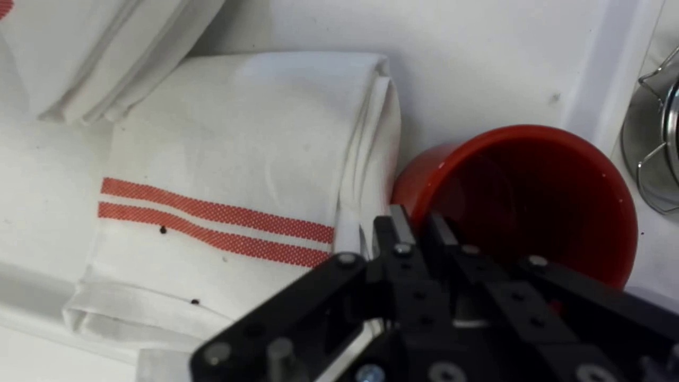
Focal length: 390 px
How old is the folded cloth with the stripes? I can't tell its age from the photo.
If I drew a straight line from the spot near x=655, y=154 to pixel x=225, y=261, how long would it be in meters? Reply in plain English. I'd say 0.237m.
depth of pixel x=225, y=261
Measure in meters. Reply in plain English. It's roughly 0.216m from the lens.
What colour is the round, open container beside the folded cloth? Red
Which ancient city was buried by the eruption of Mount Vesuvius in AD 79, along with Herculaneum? Pompeii
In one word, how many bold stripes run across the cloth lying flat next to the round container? Two
